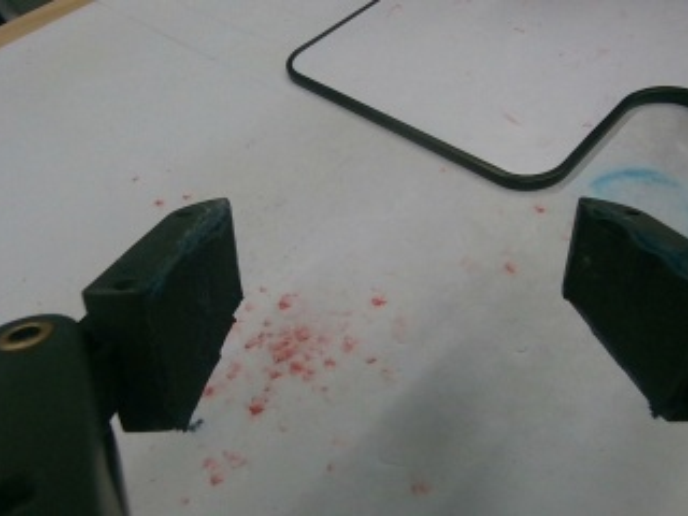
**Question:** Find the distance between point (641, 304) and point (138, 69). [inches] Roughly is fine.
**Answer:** about 11 in

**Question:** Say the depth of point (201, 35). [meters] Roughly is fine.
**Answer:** about 0.29 m

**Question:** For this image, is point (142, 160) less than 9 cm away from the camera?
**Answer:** no

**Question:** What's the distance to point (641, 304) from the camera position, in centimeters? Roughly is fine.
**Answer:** about 8 cm

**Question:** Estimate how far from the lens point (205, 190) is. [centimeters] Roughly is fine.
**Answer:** about 21 cm

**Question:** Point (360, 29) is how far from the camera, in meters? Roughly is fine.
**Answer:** about 0.26 m

